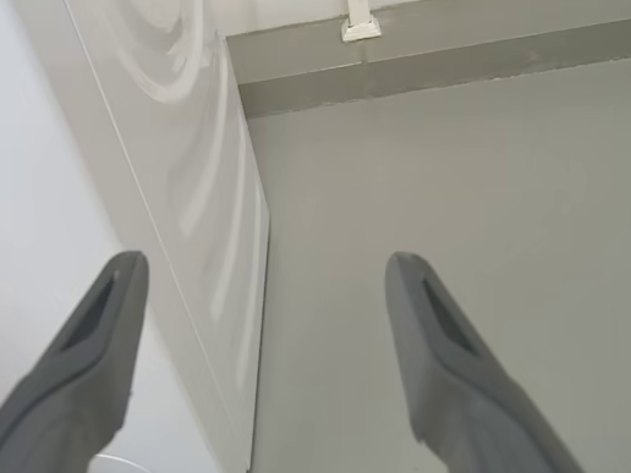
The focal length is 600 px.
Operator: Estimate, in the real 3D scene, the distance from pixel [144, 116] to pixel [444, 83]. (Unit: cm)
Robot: 74.8 cm
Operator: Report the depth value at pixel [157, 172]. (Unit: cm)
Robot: 37.9 cm
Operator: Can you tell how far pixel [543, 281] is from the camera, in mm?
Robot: 685 mm
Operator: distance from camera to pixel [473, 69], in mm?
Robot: 997 mm
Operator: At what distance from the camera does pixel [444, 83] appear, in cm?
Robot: 101.8 cm
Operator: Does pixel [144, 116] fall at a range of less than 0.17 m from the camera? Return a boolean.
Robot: false
